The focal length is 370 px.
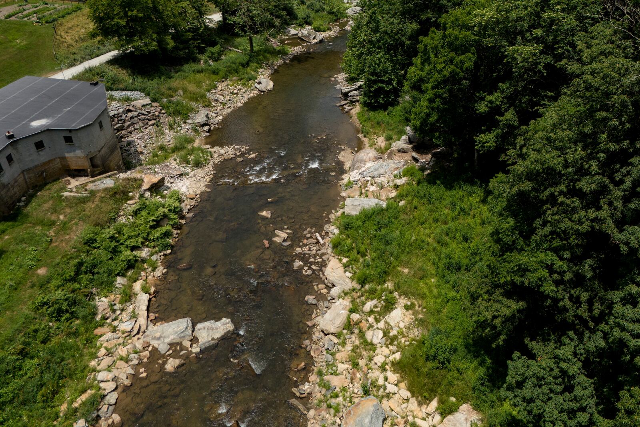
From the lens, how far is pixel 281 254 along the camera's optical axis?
81.4 feet

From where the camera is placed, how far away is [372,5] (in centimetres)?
4275

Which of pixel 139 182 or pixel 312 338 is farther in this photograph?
pixel 139 182

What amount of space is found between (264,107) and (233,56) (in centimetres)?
1275

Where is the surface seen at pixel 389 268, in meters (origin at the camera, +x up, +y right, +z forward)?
(-3.30, 4.15, 22.11)

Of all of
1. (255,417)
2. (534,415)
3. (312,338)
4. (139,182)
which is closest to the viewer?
(534,415)

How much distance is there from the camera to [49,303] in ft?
65.3

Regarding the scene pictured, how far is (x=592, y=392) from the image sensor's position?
39.4 ft

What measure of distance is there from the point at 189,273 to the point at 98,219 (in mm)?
7586

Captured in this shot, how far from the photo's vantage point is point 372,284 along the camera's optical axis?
21.6 metres

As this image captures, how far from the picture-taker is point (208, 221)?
90.6 feet

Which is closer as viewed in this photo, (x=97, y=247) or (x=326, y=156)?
(x=97, y=247)

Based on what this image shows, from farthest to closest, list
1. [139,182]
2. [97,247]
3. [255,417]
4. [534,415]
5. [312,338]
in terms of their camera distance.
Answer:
[139,182], [97,247], [312,338], [255,417], [534,415]

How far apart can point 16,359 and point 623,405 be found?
79.9ft

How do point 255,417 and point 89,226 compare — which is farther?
point 89,226

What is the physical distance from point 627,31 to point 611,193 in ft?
24.9

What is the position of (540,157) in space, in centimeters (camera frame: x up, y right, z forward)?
(224, 879, 1468)

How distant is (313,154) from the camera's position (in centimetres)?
3478

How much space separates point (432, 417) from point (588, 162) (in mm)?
11969

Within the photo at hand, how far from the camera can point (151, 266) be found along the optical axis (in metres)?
23.8

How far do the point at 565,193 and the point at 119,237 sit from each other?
25.4 m

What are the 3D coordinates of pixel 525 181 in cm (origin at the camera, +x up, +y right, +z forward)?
(133, 865, 1551)

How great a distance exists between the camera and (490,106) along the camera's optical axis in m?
23.0
